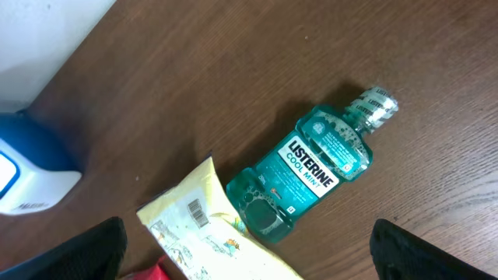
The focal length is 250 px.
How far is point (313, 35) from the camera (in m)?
0.259
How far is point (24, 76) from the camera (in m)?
0.325
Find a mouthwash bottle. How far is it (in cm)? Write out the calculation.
Location: (320, 158)
Edges: (244, 220), (390, 95)
Size in pixels = sqrt((390 - 244)^2 + (220 - 95)^2) = 192 px
Physical size ≈ 17.5 cm
Distance from the camera = focal length * physical size / size in pixels = 250 * 17.5 / 192 = 22.8 cm
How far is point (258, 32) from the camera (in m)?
0.273
